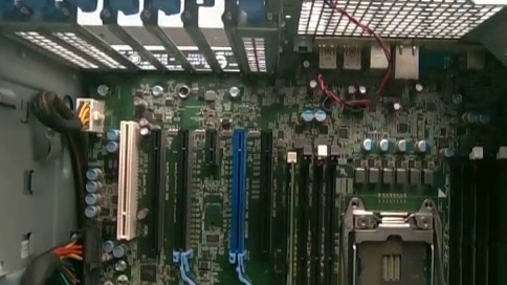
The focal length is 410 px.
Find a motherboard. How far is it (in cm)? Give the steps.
Pixel: (252, 197)
Edge pixels: (98, 229), (451, 199)
Apparent size = √((451 - 98)² + (229 - 199)²) = 354 px
Actual size ≈ 27.0 cm
Depth = focal length × actual size / apparent size = 410 × 27.0 / 354 = 31.3 cm
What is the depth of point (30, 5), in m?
0.199
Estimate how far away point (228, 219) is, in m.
0.315
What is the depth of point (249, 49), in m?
0.246
